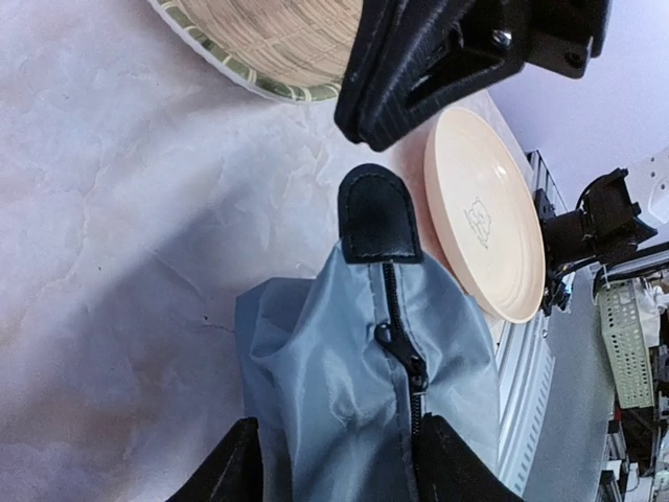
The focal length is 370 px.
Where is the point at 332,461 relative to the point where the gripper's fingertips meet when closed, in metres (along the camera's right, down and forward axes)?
(-0.002, 0.001, -0.012)

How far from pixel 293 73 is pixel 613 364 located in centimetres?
77.4

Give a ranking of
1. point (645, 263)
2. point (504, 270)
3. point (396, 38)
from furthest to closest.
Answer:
point (645, 263) → point (504, 270) → point (396, 38)

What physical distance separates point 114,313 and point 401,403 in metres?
0.108

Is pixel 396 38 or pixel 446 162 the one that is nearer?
pixel 396 38

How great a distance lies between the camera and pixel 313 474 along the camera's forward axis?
0.261 feet

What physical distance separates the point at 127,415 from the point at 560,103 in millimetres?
648

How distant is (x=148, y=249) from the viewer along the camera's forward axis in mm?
138

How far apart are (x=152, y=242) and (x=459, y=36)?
139 millimetres

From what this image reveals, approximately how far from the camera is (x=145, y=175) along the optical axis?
0.143 metres

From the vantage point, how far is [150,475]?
4.41 inches

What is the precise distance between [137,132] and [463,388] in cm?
16.6

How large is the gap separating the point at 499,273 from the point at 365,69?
0.278 meters

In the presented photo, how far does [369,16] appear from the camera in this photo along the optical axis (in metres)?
0.087

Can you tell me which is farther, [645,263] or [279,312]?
[645,263]

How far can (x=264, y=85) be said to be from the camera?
15.1 cm

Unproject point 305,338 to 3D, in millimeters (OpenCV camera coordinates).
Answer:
(-8, 22, 94)

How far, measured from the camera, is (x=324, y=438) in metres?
0.084

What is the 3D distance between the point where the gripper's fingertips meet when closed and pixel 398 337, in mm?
33

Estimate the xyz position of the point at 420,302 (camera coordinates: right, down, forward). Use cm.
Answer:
(2.8, 1.7, 11.9)

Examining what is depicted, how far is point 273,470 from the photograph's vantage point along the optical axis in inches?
3.34

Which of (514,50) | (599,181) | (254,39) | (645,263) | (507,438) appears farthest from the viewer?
(645,263)

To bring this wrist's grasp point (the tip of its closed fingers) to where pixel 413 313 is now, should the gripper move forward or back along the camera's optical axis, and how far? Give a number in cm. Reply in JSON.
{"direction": "forward", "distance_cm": 2.2}

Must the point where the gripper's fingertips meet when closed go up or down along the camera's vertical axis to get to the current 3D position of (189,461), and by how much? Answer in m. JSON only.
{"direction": "down", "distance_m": 0.033}

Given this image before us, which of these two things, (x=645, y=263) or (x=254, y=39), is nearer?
(x=254, y=39)

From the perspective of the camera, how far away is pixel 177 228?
0.484 feet

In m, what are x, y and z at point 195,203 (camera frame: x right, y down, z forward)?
(-0.062, -0.022, 0.156)
